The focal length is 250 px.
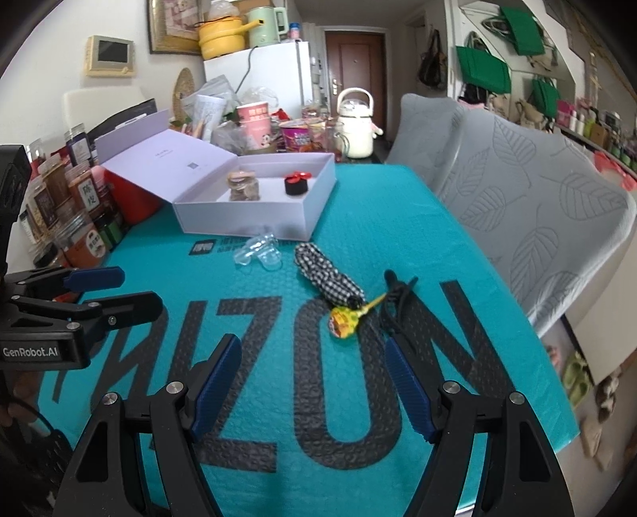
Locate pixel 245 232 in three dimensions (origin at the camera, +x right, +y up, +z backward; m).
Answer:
(-0.098, 0.055, -0.342)

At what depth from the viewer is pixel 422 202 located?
0.38 metres

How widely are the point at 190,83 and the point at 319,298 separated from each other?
957 mm

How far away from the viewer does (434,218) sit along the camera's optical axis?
0.34 m

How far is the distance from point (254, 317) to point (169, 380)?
10.8 cm

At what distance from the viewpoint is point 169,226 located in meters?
0.40

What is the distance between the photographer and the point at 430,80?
57.57 inches

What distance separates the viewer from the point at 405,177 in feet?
1.46

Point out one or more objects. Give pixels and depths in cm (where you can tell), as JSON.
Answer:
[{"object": "brownish figurine", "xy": [243, 187], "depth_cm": 40.5}, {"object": "white kettle", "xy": [356, 129], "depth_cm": 54.2}, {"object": "lollipop", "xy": [342, 319], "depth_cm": 20.2}, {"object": "open white box", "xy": [247, 217], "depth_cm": 32.3}, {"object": "clear plastic clip", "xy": [260, 250]}, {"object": "checkered cloth tie", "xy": [329, 276]}]

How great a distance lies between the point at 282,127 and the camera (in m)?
0.56

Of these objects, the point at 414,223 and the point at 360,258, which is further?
the point at 414,223

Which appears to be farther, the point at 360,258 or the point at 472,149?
the point at 472,149

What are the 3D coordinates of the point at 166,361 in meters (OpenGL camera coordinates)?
(-0.146, -0.089, -0.199)

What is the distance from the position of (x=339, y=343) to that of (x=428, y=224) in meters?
0.23

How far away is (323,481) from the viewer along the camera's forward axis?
0.401ft

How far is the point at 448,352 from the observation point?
0.615 feet

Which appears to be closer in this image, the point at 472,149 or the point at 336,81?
the point at 472,149

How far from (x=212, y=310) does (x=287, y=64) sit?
3.732 feet
